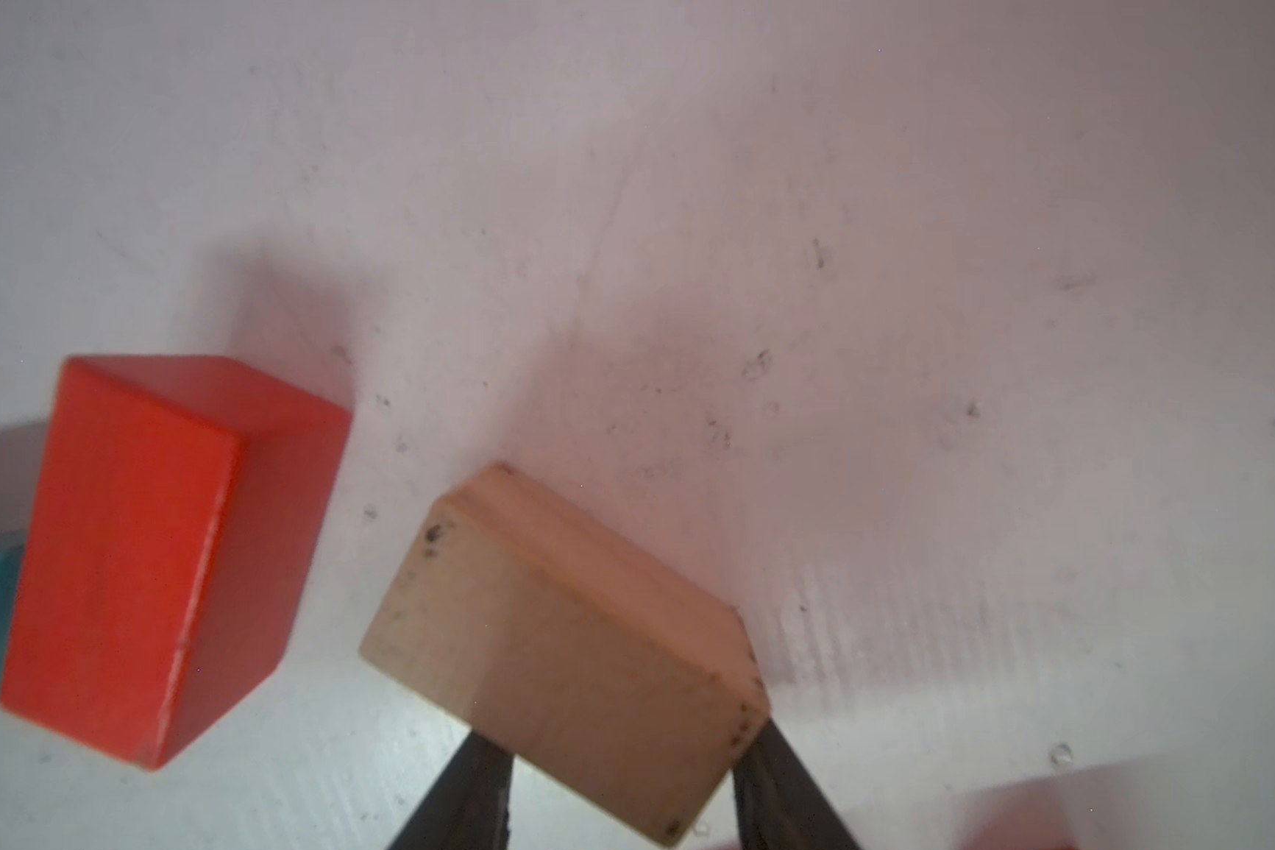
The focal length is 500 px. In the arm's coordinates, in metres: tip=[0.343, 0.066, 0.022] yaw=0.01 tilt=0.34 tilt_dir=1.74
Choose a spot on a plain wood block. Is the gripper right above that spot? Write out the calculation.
Plain wood block: at (555, 649)
Spot straight below the gripper: (633, 723)
Offset right in the image ~ -0.011 m
Offset up in the image ~ 0.024 m
Image right, in the arm's axes = (cos(yaw), sin(yaw)) = (cos(0.01), sin(0.01)) = (1.000, 0.010)
Image up, in the arm's axes = (-sin(yaw), cos(yaw)) = (-0.010, 1.000)
Move = offset right * image right + offset up * image up = -0.011 * (1.000, 0.010) + 0.024 * (-0.010, 1.000) = (-0.011, 0.024) m
Goal = tip + move = (0.343, 0.066) + (-0.011, 0.024) = (0.332, 0.090) m
Distance to move = sqrt((-0.011)**2 + 0.024**2) = 0.026 m
Lined up (within 0.02 m)? 0.026 >= 0.02, so no
